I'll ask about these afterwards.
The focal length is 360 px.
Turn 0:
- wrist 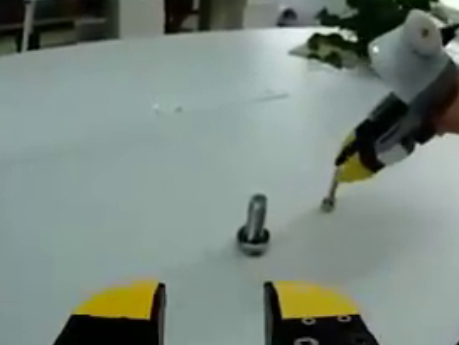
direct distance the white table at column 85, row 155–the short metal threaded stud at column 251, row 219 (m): 0.29
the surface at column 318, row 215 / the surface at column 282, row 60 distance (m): 0.67
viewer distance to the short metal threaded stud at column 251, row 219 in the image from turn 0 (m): 0.36
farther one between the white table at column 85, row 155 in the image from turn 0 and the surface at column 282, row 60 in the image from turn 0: surface at column 282, row 60 in the image from turn 0
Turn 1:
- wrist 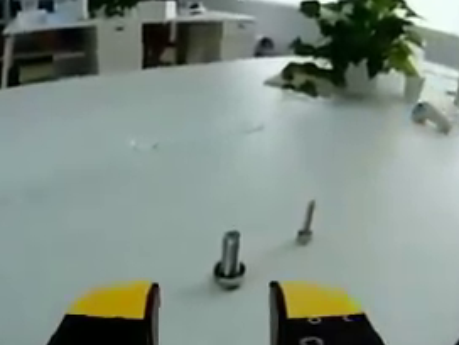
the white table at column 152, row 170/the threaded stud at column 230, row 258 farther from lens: white table
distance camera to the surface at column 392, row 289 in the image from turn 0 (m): 0.34
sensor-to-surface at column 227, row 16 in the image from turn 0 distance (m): 3.36
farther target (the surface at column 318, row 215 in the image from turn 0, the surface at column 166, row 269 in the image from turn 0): surface at column 318, row 215 in the image from turn 0
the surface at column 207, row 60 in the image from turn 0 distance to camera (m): 0.95
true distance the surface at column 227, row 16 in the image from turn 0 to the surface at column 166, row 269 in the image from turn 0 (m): 3.44
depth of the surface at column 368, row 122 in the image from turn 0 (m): 0.38
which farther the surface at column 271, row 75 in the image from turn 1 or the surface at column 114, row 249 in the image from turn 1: surface at column 271, row 75 in the image from turn 1
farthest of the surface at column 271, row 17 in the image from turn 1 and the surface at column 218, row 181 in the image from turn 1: surface at column 271, row 17 in the image from turn 1
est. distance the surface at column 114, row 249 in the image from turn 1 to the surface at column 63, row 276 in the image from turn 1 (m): 0.07
